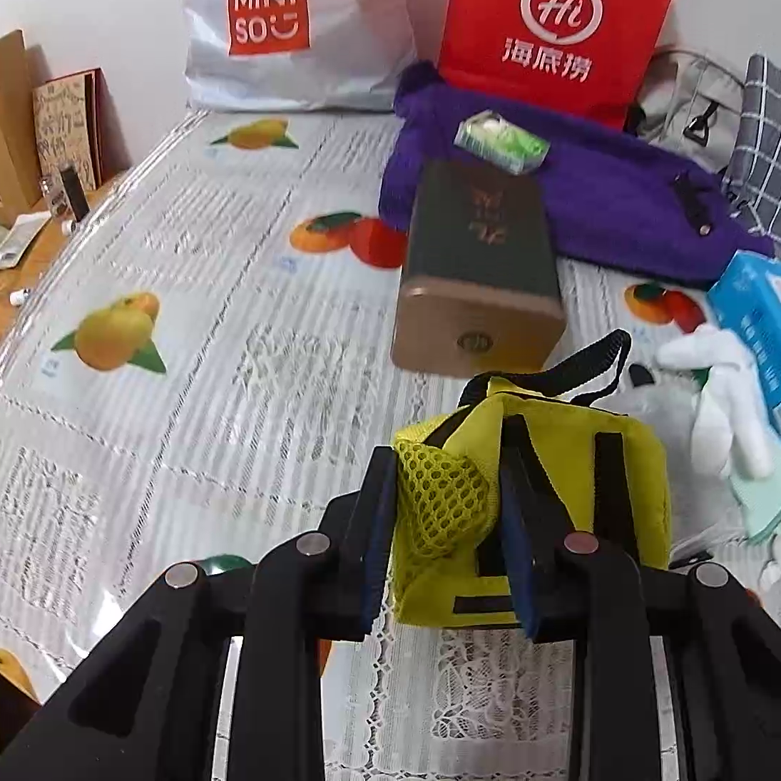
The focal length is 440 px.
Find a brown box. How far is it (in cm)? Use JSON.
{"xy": [479, 275], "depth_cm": 20.2}
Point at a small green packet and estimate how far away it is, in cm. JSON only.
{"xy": [500, 138], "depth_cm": 36.9}
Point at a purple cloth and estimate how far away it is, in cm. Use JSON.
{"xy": [593, 195], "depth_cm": 38.6}
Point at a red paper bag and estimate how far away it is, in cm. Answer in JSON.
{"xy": [552, 3], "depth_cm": 33.5}
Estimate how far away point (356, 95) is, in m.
0.381
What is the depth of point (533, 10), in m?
0.344
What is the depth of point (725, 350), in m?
0.230
